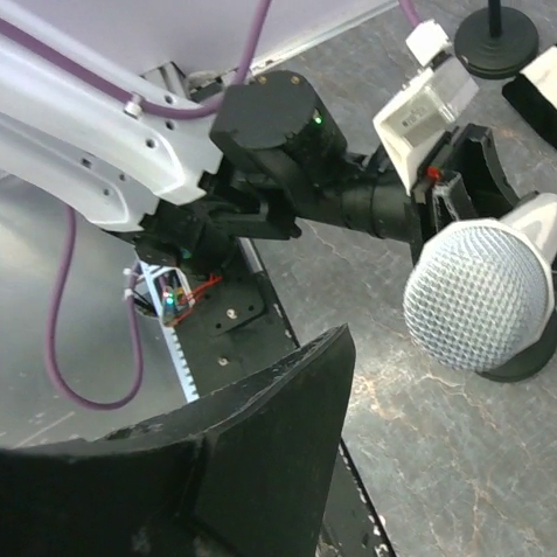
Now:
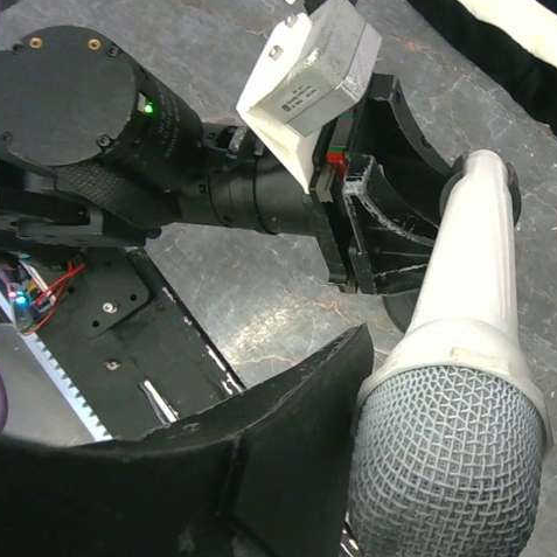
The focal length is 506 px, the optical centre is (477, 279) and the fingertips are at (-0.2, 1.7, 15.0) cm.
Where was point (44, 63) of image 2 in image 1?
[265, 91]
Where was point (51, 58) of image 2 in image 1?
[269, 88]
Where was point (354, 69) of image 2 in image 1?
[454, 101]
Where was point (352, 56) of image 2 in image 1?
[454, 92]
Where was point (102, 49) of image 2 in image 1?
[298, 83]
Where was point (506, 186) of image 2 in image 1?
out of view
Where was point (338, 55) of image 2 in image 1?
[444, 89]
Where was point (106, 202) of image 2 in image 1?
[282, 177]
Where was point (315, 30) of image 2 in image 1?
[434, 75]
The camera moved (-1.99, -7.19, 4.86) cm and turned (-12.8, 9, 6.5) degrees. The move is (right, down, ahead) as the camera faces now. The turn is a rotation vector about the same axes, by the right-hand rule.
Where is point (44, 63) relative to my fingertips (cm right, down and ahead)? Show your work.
In image 1: (265, 91)
Lens distortion: small
Without the rotation = (265, 91) rotated by (12.8, -9, -6.5) degrees = (98, -41)
Shift in y = -41 − 63 = -104 px
Pixels from centre = -41 − 279 = -320 px
Depth = (focal length × move down − pixels from centre × move ahead) / shift = (506 × (-7.19) − (-320) × 4.86) / (-104) = (-3638.14 − (-1555.2)) / (-104) = -2082.94 / (-104) = 20.0 cm
Right of the camera ≈ -17.3 cm
Down from the camera ≈ -8.6 cm
Offset = (right, down, depth) − fingertips = (-17.3, -8.6, 20.0) − (-0.2, 1.7, 15.0) = (-17.1, -10.3, 5.0) cm
Between the fingers? no
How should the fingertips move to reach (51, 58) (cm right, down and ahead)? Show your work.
In image 1: (269, 88)
Lens distortion: small
Without the rotation = (269, 88) rotated by (12.8, -9, -6.5) degrees = (102, -45)
Shift in y = -45 − 58 = -103 px
Pixels from centre = -45 − 279 = -324 px
Depth = (focal length × move down − pixels from centre × move ahead) / shift = (506 × (-7.19) − (-324) × 4.86) / (-103) = (-3638.14 − (-1574.64)) / (-103) = -2063.5 / (-103) = 20.0 cm
Right of the camera ≈ -17.0 cm
Down from the camera ≈ -8.9 cm
Offset = (right, down, depth) − fingertips = (-17.0, -8.9, 20.0) − (-0.2, 1.7, 15.0) = (-16.8, -10.6, 5.0) cm
Between the fingers? no
